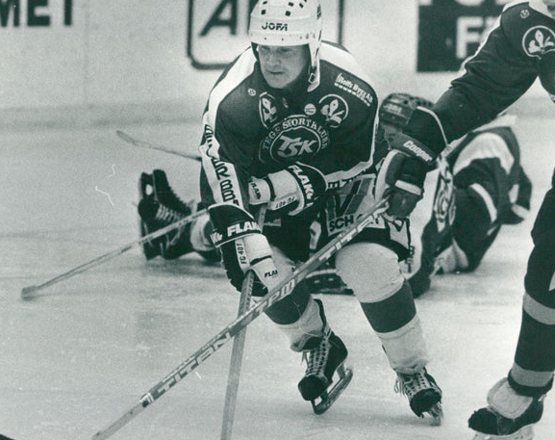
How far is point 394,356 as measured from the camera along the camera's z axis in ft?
14.7

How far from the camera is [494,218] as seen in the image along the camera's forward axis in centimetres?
527

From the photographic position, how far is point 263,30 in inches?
163

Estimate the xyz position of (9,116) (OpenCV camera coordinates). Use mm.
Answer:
(-592, -229, 6079)

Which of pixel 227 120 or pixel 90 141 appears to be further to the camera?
pixel 90 141

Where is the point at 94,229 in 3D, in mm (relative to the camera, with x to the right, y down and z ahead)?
(-336, 18, 5071)

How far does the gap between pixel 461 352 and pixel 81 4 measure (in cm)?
161

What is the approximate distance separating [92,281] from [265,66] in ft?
2.49

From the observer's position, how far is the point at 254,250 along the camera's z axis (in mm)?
4446

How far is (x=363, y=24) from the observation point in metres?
5.34

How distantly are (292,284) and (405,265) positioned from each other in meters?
0.40

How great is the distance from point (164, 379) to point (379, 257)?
0.41 m

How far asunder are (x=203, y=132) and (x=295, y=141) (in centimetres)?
16

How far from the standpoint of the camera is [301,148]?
4.32m

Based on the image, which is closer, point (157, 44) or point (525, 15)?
point (525, 15)

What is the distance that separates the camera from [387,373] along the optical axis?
449 cm

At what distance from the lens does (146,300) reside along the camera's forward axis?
15.6 feet

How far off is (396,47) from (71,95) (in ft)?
2.69

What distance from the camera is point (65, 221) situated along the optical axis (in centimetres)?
530

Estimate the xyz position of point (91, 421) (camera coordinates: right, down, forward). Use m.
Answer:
(-0.31, 0.33, 4.57)

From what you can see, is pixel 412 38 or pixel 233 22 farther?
pixel 412 38
